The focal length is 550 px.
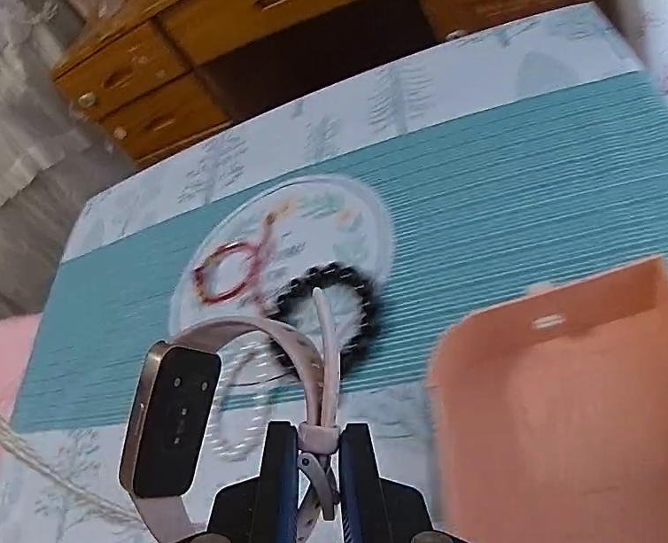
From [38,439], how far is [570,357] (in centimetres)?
47.0

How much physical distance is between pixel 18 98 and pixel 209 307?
1.103 m

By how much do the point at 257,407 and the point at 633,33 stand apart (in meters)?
0.752

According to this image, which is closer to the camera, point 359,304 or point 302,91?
point 359,304

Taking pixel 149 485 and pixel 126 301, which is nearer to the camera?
pixel 149 485

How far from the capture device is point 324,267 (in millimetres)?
391

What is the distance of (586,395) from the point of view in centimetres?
26.0

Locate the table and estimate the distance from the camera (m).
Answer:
(131, 224), 0.594 m

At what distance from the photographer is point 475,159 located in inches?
15.81

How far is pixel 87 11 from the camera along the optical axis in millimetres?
1226

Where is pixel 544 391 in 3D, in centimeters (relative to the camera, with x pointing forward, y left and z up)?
(27.3, -11.4, -6.3)

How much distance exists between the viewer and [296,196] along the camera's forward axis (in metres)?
0.475

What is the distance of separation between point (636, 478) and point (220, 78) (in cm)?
110.7

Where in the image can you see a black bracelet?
(330, 304)

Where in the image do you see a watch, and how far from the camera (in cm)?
(173, 415), 13.3 cm

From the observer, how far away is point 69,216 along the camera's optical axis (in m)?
1.367

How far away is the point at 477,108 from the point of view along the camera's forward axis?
0.435 meters

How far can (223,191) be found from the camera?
53.7cm

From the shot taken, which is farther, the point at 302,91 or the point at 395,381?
the point at 302,91

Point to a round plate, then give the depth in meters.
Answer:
(361, 224), 0.416 meters

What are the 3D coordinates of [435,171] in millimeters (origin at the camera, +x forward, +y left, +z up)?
(414, -79, 78)

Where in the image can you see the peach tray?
[583, 437]

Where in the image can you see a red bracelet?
[233,268]
